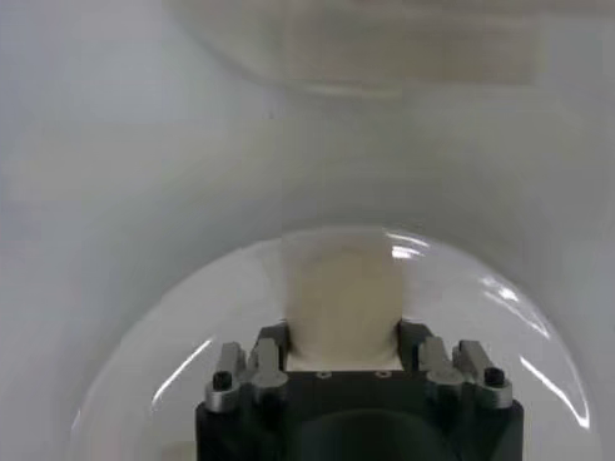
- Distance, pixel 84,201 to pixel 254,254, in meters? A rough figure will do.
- Close to 0.11 meters.
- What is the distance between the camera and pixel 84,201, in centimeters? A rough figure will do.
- Roughly 24 centimeters from the viewpoint.
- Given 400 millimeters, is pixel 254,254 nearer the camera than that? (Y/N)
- Y
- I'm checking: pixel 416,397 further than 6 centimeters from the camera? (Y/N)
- Y
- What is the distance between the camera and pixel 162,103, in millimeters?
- I'd say 248 millimeters.
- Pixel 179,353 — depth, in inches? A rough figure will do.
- Close to 9 inches.
